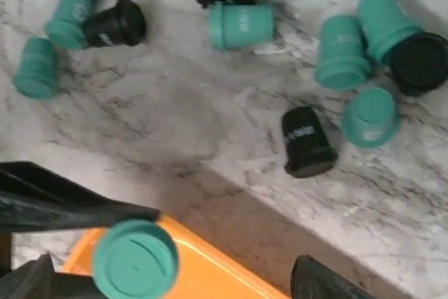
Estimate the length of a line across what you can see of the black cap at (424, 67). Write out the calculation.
Physical size ≈ 3.4 cm
Edge pixels: (409, 37), (435, 88)
Size in pixels = √((435 − 409)² + (88 − 37)²) = 57 px
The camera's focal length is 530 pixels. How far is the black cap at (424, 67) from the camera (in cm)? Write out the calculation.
Depth = focal length × physical size ÷ size in pixels = 530 × 3.4 ÷ 57 = 31.6 cm
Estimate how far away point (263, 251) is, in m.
0.376
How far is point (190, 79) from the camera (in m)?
0.403
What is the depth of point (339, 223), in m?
0.360
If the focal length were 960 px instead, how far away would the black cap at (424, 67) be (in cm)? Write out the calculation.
Depth = focal length × physical size ÷ size in pixels = 960 × 3.4 ÷ 57 = 57.3 cm
